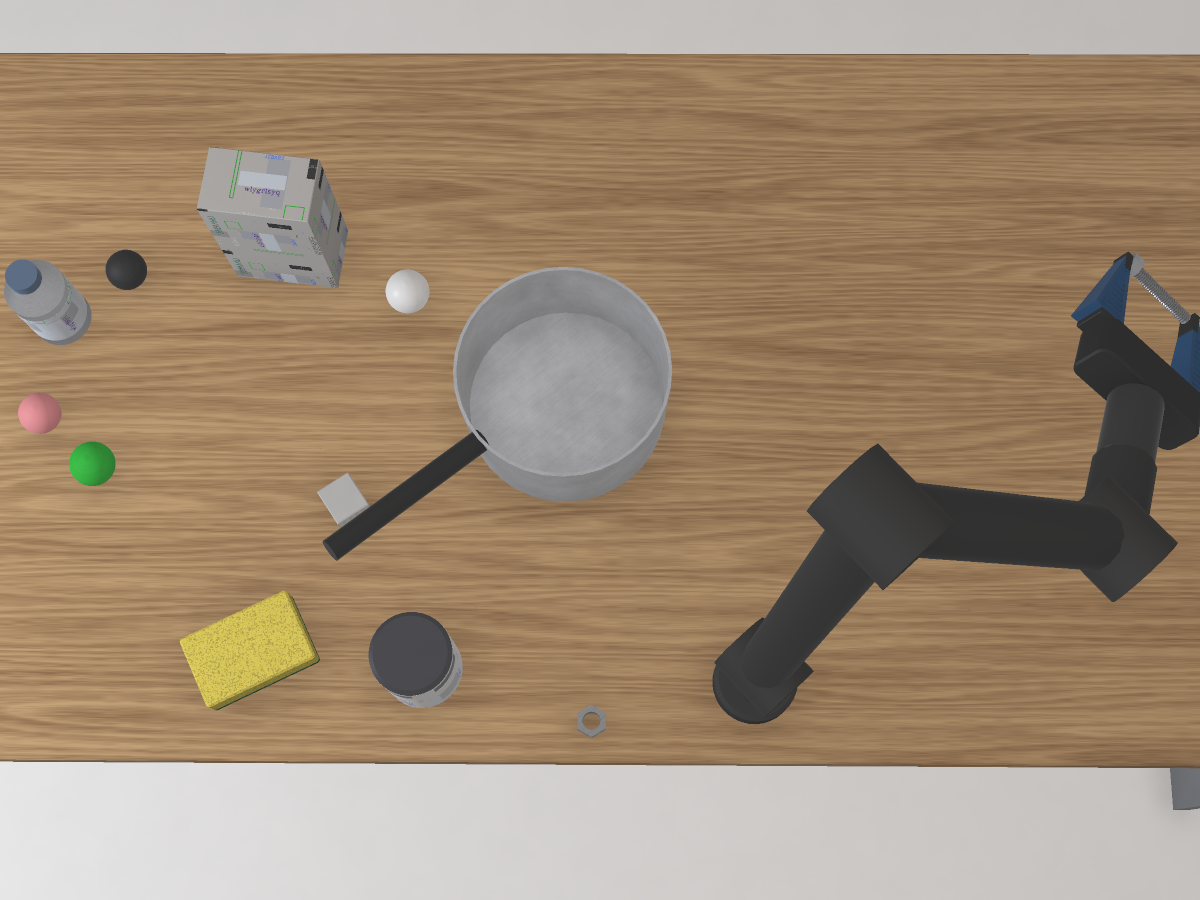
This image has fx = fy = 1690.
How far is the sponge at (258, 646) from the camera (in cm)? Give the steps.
Actual size: about 11.1 cm
Edge pixels: (194, 676), (304, 625)
Size in the image = sqrt((304 - 194)^2 + (676 - 625)^2) = 121 px
Depth = focal length * actual size / size in the image = 1690 * 11.1 / 121 = 155.0 cm
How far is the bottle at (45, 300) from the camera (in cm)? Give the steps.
Actual size: about 5.6 cm
Edge pixels: (24, 321), (67, 279)
Size in the image = sqrt((67 - 24)^2 + (321 - 279)^2) = 60 px
Depth = focal length * actual size / size in the image = 1690 * 5.6 / 60 = 157.7 cm
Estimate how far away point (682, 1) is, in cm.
246.3
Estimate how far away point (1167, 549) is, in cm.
112.0
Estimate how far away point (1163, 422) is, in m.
1.25
